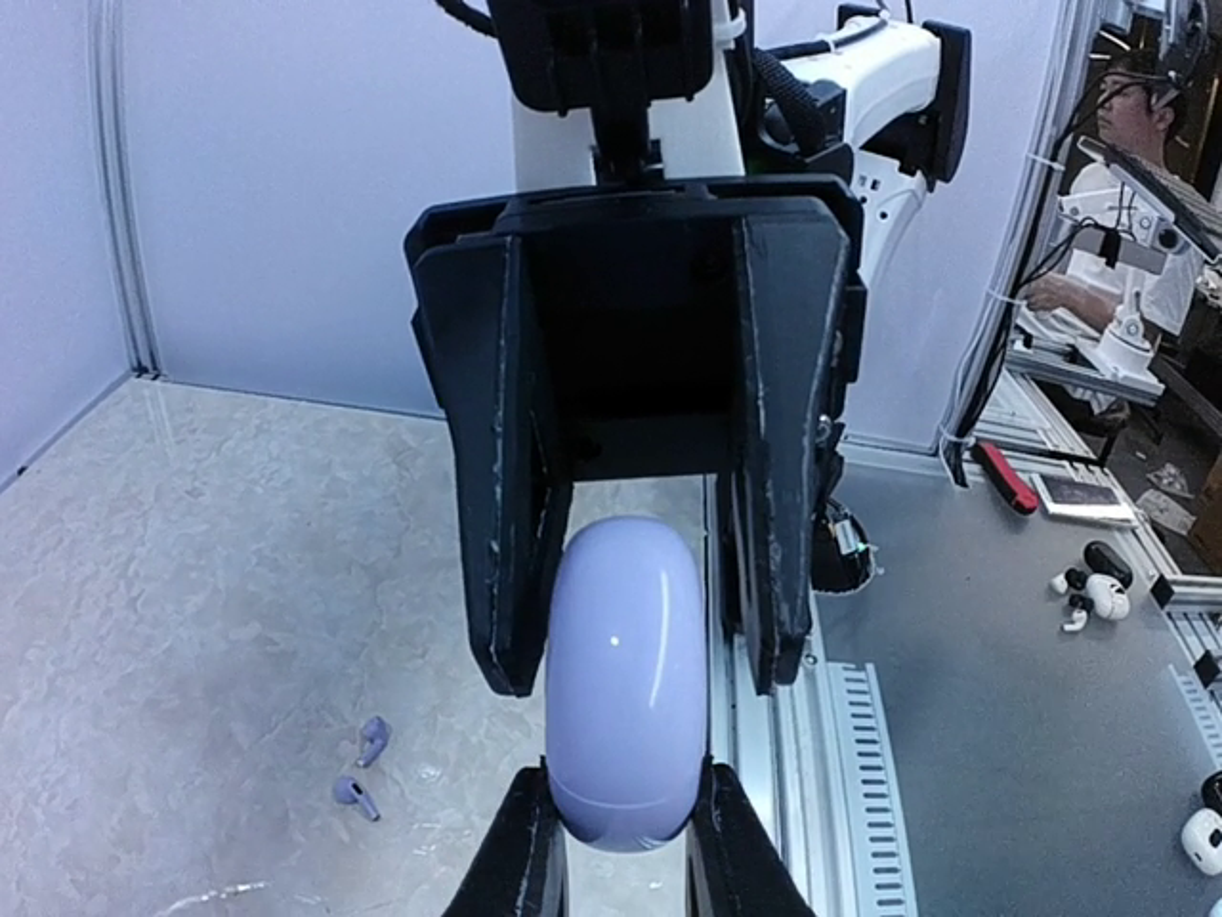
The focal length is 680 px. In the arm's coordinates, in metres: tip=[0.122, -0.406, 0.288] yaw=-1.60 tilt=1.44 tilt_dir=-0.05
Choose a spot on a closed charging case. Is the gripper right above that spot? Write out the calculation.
Closed charging case: pixel (627, 669)
Going straight down, the gripper lands at: (622, 793)
Error right in the image ≈ -0.002 m
Error up in the image ≈ 0.000 m
Image right, in the arm's axes = (cos(yaw), sin(yaw)) = (cos(-1.60), sin(-1.60)) = (-0.029, -1.000)
Image up, in the arm's axes = (-sin(yaw), cos(yaw)) = (1.000, -0.029)
Move = error right × image right + error up × image up = -0.002 × (-0.029, -1.000) + 0.000 × (1.000, -0.029) = (0.000, 0.002) m
Goal = tip + move = (0.122, -0.406) + (0.000, 0.002) = (0.122, -0.404) m
Distance to move = √(0.000² + 0.002²) = 0.002 m
Lined up (within 0.02 m)? 0.002 < 0.02, so yes
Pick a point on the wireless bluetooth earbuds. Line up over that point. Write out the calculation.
Wireless bluetooth earbuds: pixel (354, 797)
Going straight down, the gripper lands at: (622, 793)
Error right in the image ≈ -0.126 m
Error up in the image ≈ 0.126 m
Image right, in the arm's axes = (cos(yaw), sin(yaw)) = (cos(-1.60), sin(-1.60)) = (-0.029, -1.000)
Image up, in the arm's axes = (-sin(yaw), cos(yaw)) = (1.000, -0.029)
Move = error right × image right + error up × image up = -0.126 × (-0.029, -1.000) + 0.126 × (1.000, -0.029) = (0.130, 0.122) m
Goal = tip + move = (0.122, -0.406) + (0.130, 0.122) = (0.252, -0.284) m
Distance to move = √(0.130² + 0.122²) = 0.178 m
Lined up before the move (within 0.02 m)? 0.178 ≥ 0.02, so no
